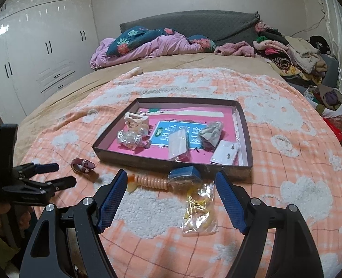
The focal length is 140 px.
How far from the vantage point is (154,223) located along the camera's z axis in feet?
0.614

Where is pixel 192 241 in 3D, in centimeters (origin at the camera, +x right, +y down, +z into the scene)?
(3.0, 14.1, 15.8)

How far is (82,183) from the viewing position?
9.79 inches

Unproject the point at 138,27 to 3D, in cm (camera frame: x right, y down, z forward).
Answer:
(-40.3, -134.9, 131.7)

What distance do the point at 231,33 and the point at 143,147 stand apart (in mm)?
1986

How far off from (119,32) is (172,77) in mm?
2320

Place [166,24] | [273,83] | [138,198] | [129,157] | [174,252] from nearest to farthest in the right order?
[174,252] < [138,198] < [129,157] < [273,83] < [166,24]

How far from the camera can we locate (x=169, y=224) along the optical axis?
7.25 inches

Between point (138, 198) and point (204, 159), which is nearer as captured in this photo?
point (138, 198)

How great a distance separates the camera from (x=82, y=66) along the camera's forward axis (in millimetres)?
2010

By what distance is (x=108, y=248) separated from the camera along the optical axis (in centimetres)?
15.3

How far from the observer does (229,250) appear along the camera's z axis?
0.134 metres

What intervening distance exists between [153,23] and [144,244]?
239.9 centimetres

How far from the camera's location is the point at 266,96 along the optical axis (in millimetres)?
438

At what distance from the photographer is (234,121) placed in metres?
0.337

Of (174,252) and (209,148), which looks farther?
(209,148)

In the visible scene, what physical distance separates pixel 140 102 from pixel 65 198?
13.46 inches

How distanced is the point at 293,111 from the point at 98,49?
2.027 metres

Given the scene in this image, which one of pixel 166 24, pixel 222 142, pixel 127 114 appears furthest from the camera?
pixel 166 24

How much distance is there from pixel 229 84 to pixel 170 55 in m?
1.038

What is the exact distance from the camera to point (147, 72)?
2.675ft

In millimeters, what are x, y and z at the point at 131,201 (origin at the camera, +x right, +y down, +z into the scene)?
(-66, 106, 217)
